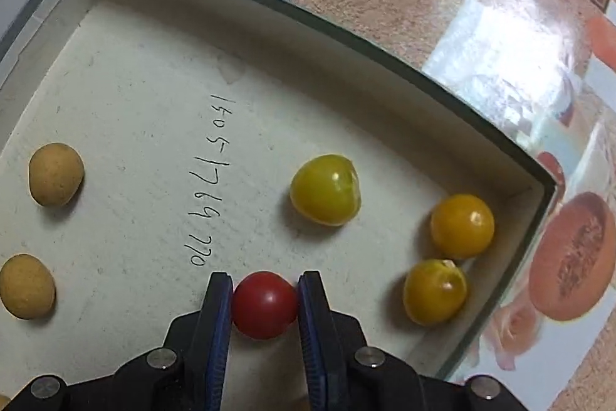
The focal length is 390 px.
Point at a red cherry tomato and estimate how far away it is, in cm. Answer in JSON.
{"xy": [263, 304], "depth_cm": 10.8}
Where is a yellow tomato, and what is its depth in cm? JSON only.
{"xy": [433, 285], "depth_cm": 10.5}
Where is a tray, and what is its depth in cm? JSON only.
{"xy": [123, 61], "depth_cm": 15.2}
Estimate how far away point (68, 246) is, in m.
0.146
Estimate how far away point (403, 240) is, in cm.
12.3
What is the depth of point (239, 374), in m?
0.128
